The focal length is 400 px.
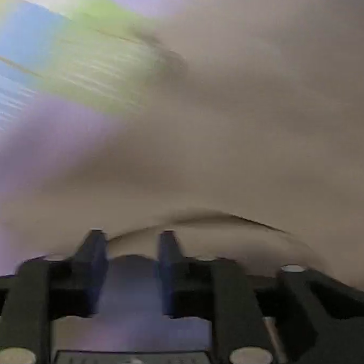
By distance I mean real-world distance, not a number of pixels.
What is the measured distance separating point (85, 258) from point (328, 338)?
0.218 feet

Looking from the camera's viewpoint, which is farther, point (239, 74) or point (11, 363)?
point (239, 74)

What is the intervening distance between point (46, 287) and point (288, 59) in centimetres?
29.4

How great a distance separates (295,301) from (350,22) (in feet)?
1.295

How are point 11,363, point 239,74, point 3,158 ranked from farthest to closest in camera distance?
point 239,74 > point 3,158 > point 11,363

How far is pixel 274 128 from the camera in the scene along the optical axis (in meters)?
0.289

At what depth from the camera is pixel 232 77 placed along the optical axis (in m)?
0.284

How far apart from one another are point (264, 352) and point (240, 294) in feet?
0.070

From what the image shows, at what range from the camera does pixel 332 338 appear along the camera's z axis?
2.63 inches

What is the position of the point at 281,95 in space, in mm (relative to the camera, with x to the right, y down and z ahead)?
(79, -66, 300)

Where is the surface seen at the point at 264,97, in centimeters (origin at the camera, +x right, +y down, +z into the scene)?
(6.3, -6.3, 29.2)

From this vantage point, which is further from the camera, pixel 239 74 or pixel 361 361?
pixel 239 74

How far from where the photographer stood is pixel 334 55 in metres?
0.353

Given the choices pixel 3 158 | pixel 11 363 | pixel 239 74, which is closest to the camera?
pixel 11 363

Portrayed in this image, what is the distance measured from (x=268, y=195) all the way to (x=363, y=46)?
0.766 feet

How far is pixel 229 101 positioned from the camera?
0.278 meters

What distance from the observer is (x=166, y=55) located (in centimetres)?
26.7

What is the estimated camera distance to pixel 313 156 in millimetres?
297

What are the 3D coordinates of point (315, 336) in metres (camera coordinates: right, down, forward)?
(0.026, 0.029, 0.069)

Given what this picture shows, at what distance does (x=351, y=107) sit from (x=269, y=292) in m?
0.295

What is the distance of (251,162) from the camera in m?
0.273

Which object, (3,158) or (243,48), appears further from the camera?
(243,48)

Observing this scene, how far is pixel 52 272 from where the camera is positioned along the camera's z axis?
96mm
